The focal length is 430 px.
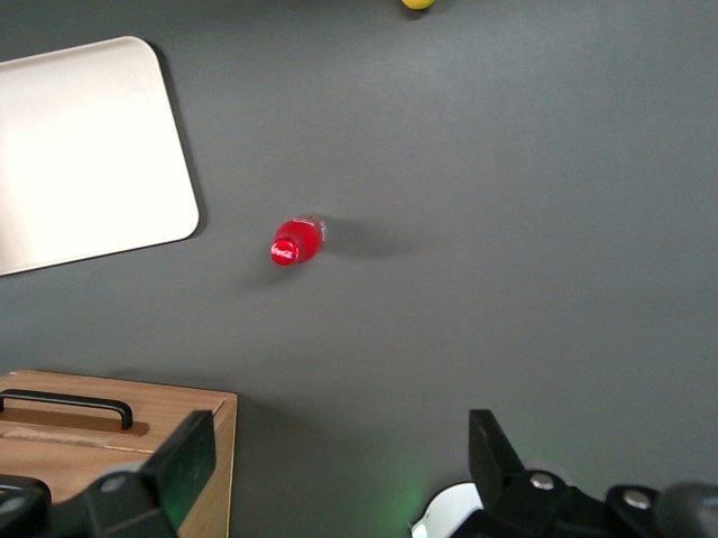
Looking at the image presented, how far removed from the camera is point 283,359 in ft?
2.089

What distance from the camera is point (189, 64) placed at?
0.560 meters

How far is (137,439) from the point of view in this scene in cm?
48.8

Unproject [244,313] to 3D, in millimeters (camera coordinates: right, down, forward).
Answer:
(-173, 63, 623)

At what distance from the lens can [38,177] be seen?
1.903 ft

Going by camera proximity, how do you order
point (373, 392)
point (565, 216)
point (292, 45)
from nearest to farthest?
point (292, 45), point (565, 216), point (373, 392)

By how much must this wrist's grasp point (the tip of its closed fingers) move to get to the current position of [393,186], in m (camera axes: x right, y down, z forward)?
(0.050, -0.167, 0.439)

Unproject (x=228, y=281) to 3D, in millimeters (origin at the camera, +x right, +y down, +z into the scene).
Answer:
(-193, 17, 614)

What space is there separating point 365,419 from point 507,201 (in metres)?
0.384

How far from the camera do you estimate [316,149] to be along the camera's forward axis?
0.583 m

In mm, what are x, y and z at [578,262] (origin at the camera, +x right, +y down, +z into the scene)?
(308, -10, 619)

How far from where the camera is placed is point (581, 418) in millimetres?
664

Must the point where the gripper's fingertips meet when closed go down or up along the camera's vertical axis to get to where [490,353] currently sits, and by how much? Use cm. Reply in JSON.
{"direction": "down", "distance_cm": 7.2}

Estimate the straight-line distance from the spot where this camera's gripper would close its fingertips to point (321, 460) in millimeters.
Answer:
571

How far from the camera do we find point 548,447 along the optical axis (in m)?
0.672

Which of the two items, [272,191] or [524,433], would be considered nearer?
[272,191]

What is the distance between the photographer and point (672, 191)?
0.603 m

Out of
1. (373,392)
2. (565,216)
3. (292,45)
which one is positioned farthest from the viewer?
(373,392)

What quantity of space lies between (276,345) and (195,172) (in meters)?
0.269

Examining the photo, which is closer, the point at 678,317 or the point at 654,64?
the point at 654,64

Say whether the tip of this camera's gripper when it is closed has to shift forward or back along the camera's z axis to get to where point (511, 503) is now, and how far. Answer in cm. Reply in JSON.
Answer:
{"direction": "back", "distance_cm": 6.7}

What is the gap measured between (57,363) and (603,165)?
2.734ft

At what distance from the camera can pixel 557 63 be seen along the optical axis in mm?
569

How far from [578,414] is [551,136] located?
42.0cm

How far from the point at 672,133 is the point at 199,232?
2.189 ft

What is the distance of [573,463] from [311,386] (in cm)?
43.3

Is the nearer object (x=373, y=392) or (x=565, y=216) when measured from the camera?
(x=565, y=216)
